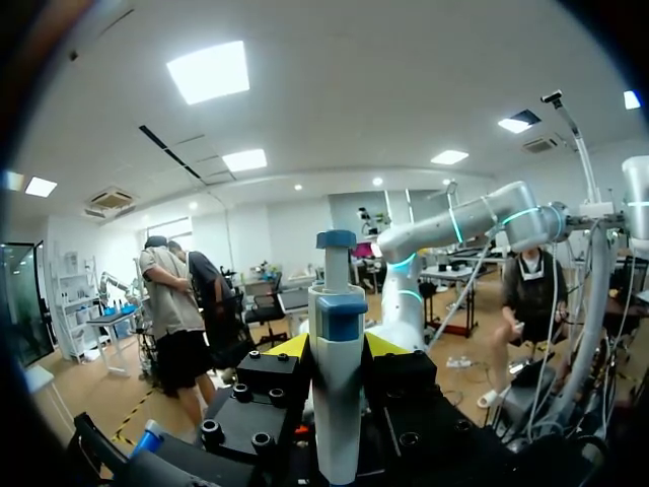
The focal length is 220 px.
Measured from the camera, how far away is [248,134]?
214.4cm

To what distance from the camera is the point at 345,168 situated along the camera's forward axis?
153.87 inches

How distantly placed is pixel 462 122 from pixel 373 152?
5.310 feet

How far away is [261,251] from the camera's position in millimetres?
4990

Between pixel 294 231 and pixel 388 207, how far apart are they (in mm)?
2669

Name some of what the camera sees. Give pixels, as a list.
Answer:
- pipette [338, 407]

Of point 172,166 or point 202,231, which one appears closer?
point 172,166

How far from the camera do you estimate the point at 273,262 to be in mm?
5040

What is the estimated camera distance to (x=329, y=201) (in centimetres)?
543.6

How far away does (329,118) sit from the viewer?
84.97 inches

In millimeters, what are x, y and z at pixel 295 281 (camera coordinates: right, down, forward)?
(-683, 479, 3692)

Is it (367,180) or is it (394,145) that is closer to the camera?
(394,145)

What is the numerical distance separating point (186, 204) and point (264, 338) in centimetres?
318.7

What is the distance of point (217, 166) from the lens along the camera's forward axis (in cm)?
273.4

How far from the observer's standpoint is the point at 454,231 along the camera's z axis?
0.522m

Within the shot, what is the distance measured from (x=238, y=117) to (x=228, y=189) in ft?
6.734

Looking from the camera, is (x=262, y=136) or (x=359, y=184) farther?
(x=359, y=184)

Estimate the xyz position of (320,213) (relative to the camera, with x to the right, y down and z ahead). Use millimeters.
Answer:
(-352, -1022, 5377)
